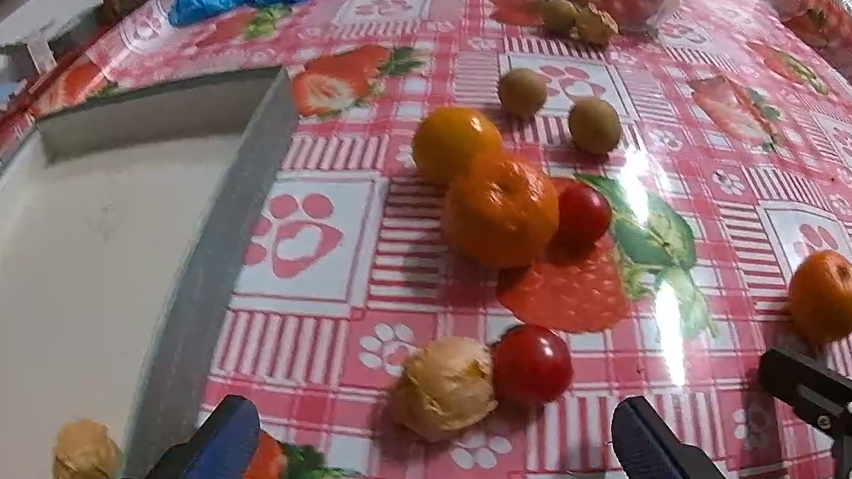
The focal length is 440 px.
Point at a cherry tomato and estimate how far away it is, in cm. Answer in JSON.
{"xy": [532, 362], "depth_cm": 11.6}
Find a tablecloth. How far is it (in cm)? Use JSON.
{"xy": [643, 146], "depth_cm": 19.6}
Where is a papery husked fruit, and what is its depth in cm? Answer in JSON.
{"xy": [444, 389], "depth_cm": 11.0}
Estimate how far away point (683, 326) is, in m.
0.139
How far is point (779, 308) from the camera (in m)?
0.140
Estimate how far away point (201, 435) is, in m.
0.085
